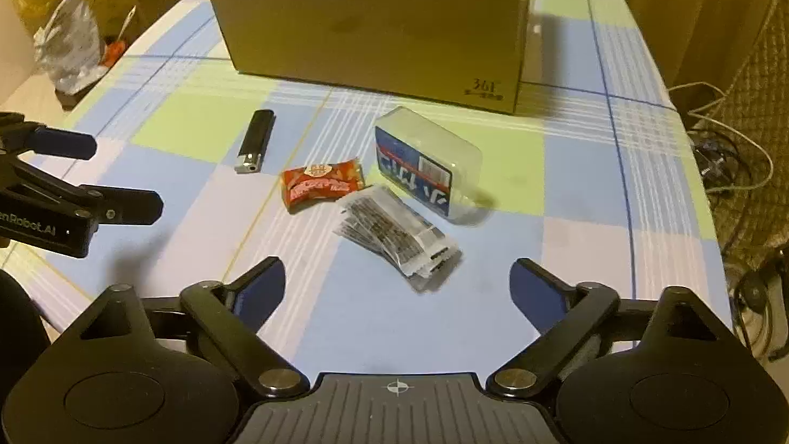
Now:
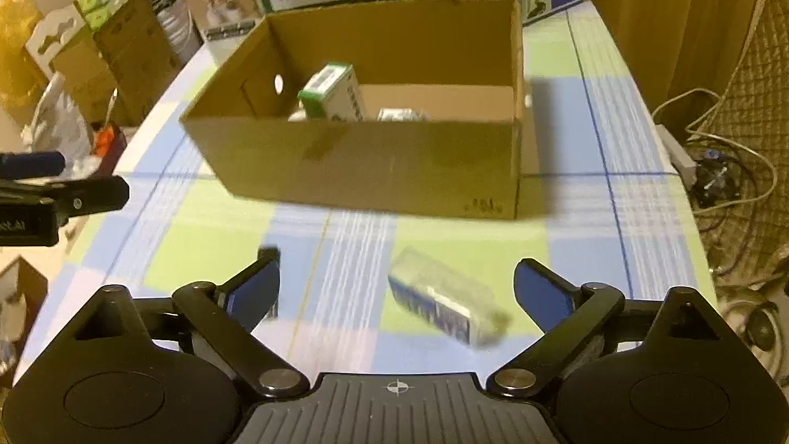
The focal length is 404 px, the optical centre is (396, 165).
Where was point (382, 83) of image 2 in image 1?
out of view
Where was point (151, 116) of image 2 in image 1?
[169, 13]
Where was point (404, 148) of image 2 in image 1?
[416, 11]
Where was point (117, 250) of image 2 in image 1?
[112, 116]
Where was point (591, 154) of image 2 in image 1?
[594, 78]
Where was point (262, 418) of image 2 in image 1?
on the gripper
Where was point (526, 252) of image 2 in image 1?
[522, 142]
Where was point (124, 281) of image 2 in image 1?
[112, 141]
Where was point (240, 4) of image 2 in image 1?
out of view
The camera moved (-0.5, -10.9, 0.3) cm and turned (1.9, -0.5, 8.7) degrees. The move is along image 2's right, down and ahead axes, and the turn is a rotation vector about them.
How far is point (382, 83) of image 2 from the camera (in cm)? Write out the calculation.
Same point in image 1: out of view, so can't triangulate
Estimated depth ≈ 56.1 cm
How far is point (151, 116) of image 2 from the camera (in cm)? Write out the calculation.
Same point in image 1: (169, 13)
Lens distortion: too large to triangulate
Estimated depth ≈ 64.3 cm
